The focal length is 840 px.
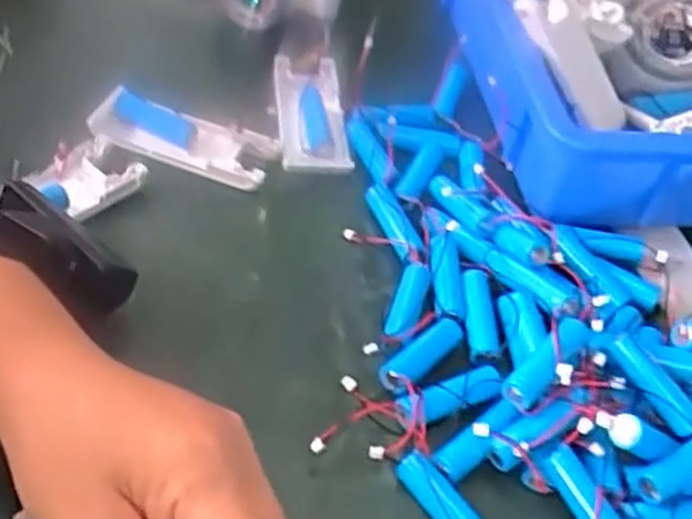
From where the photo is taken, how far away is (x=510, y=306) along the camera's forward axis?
1.335ft

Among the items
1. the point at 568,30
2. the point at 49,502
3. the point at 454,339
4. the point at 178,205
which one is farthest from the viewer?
the point at 568,30

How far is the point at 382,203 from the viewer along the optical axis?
0.46 meters

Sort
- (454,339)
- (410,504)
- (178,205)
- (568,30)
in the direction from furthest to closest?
(568,30), (178,205), (454,339), (410,504)

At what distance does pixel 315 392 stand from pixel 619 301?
16.2 cm

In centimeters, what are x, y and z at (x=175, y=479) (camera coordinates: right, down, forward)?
(-5.3, 6.9, 26.6)

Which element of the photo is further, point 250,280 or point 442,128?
point 442,128

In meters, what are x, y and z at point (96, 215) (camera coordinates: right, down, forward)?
(-0.128, -0.023, 0.427)

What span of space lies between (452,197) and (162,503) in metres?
0.24

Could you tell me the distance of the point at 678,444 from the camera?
1.219ft

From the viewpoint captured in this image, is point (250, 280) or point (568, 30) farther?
point (568, 30)

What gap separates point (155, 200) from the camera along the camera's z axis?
1.461 feet

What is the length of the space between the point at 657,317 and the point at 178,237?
249mm

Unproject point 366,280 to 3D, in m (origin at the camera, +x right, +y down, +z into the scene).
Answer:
(0.010, 0.011, 0.432)

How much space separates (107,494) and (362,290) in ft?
0.62

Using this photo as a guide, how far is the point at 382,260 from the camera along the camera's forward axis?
17.40 inches

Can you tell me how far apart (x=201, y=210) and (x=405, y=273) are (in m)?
0.11

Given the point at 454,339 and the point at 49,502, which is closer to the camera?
the point at 49,502

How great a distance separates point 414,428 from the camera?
1.188 feet

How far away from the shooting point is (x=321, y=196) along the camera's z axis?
46.6 cm

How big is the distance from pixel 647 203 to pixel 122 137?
293mm

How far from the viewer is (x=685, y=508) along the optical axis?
0.36m

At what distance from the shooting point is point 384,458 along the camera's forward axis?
14.19 inches
